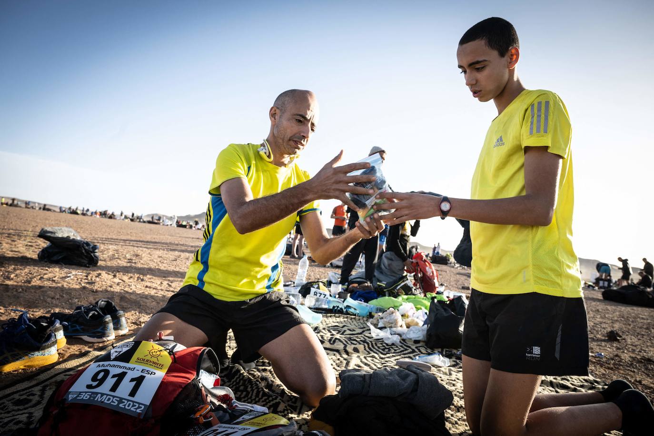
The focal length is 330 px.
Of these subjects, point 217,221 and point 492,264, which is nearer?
point 492,264

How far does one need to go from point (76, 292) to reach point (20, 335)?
3.12 m

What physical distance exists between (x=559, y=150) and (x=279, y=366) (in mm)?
2580

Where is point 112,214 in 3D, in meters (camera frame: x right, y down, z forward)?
(-33.28, -0.55, 51.62)

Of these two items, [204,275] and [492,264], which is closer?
[492,264]

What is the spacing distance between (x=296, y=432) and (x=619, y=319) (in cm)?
1171

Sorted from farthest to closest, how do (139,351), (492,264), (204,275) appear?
(204,275)
(492,264)
(139,351)

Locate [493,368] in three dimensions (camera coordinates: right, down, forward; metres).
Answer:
(1.10, 0.99, 2.18)

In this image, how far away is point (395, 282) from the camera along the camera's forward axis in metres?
7.72

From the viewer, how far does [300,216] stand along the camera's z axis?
3.65m

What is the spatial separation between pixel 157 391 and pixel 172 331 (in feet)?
3.04

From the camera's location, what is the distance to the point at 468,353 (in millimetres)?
2615

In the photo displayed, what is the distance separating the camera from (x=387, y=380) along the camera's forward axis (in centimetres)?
223

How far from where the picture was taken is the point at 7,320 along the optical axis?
4000mm

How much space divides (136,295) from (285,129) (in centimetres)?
484

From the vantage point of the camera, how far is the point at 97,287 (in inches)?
245

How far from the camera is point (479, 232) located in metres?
2.54

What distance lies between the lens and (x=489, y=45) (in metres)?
2.30

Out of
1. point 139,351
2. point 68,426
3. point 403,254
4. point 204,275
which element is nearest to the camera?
point 68,426

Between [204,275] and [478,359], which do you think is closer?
[478,359]

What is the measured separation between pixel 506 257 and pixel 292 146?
2114 millimetres

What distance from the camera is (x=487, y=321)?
2398 mm

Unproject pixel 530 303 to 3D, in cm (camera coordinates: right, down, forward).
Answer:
(129, 54, 210)
